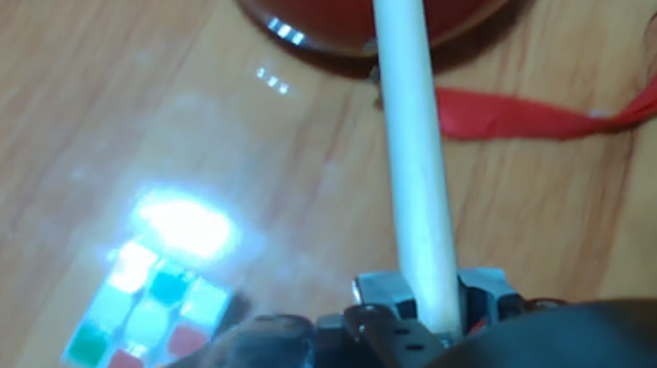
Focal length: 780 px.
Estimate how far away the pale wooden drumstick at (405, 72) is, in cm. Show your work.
Physical size ≈ 1.3 cm
Opposite edges: (381, 75), (431, 69)
Size in the image = √((431 - 381)² + (75 - 69)²) = 50 px
Depth = focal length × physical size / size in the image = 780 × 1.3 / 50 = 20.3 cm
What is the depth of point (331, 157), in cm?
41.3
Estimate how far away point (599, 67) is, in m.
0.426
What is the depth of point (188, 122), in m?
0.416
